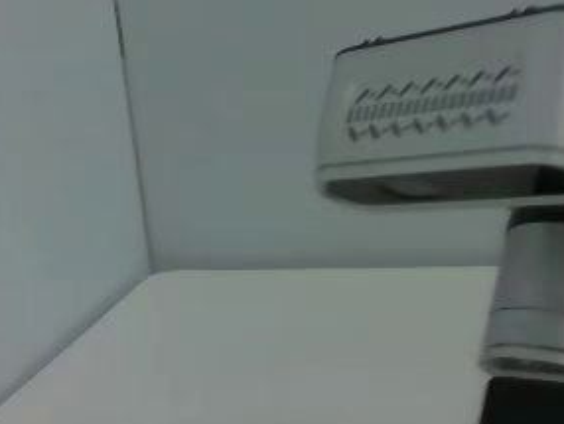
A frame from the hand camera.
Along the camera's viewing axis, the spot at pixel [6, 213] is 78 centimeters out.
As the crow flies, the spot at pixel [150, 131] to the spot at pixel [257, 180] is 10 centimeters.
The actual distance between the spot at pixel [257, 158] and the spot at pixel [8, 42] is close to 25 centimeters.
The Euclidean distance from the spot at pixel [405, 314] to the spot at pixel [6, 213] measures 28 centimeters.
